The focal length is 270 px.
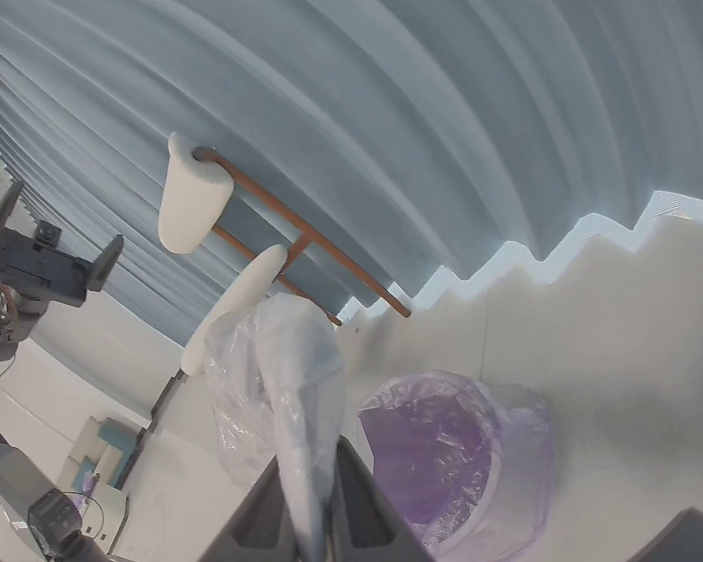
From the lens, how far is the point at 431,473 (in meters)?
0.347

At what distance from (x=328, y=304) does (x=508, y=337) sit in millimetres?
678

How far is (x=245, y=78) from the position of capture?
0.514 m

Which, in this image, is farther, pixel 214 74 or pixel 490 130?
pixel 214 74

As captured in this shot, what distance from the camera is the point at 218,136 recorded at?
0.642m

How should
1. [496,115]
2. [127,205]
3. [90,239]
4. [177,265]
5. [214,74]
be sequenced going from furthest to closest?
[90,239] → [177,265] → [127,205] → [214,74] → [496,115]

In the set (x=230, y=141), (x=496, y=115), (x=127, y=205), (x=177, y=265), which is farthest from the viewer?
(x=177, y=265)

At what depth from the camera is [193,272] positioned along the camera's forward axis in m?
1.258

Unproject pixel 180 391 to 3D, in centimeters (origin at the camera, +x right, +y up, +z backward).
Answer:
(-226.2, -145.4, -299.3)

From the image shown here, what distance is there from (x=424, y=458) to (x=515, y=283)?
1.518ft

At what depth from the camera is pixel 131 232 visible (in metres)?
1.145

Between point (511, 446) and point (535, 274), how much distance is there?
0.499 m

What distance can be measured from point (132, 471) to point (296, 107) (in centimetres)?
416.0

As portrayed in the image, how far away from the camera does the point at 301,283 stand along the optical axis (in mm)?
999

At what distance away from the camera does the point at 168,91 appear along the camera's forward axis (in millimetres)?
568

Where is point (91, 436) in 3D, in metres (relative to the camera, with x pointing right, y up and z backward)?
(-3.144, -1.868, -2.057)

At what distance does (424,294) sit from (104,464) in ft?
12.587

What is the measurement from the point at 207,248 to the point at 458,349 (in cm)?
96.8

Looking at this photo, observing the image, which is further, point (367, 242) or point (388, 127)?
point (367, 242)

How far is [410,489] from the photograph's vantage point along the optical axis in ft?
1.037

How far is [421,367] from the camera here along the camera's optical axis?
0.658m

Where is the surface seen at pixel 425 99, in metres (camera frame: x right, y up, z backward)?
(0.146, 0.344, -0.462)

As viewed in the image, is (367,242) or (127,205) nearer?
(367,242)
